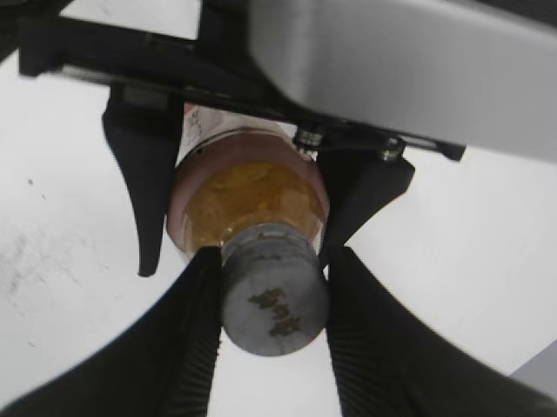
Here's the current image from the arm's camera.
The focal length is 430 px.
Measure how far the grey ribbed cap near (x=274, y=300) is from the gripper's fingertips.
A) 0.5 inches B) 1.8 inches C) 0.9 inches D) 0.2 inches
C
